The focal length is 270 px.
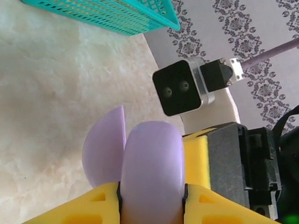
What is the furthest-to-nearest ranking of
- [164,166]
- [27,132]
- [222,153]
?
[27,132], [222,153], [164,166]

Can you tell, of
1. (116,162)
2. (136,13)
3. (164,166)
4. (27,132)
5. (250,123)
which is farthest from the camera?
(250,123)

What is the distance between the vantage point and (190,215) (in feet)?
0.23

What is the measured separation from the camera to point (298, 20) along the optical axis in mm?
600

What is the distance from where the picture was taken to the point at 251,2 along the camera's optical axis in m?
0.63

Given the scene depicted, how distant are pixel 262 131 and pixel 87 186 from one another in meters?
0.21

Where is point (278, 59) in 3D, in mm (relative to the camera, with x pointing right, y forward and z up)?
(308, 633, 125)

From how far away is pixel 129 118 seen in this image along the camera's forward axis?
447 mm

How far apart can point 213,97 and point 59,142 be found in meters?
0.18

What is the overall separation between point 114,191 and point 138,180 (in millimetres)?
10

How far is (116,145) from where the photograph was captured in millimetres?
112

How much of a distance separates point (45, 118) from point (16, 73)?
0.06 meters

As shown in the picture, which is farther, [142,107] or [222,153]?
[142,107]

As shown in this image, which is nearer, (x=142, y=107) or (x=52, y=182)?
(x=52, y=182)

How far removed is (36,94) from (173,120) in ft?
1.21

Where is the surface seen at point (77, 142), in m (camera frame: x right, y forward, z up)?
(-0.086, 0.322, -0.036)

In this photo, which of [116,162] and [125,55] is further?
[125,55]

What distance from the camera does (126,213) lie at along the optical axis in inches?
3.12

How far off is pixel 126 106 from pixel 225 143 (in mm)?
316

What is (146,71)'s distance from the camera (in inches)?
23.02

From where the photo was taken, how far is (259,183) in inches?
6.65

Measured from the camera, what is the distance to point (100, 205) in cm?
7.6

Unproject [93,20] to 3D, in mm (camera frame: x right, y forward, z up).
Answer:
(-89, 422, 147)
